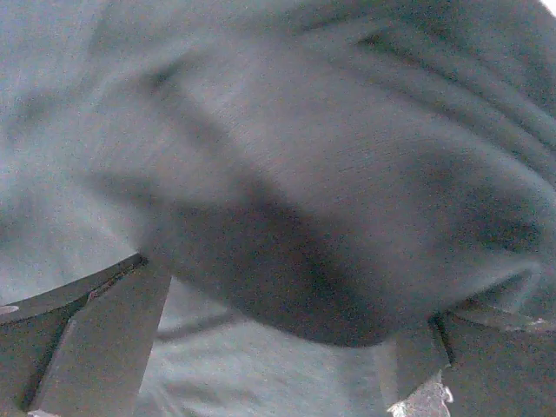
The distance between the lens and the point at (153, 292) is thirteen centimetres.
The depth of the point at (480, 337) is six centimetres.
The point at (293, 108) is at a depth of eleven centimetres.
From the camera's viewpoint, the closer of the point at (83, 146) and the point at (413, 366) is the point at (413, 366).
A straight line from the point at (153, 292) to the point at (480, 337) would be eleven centimetres long.
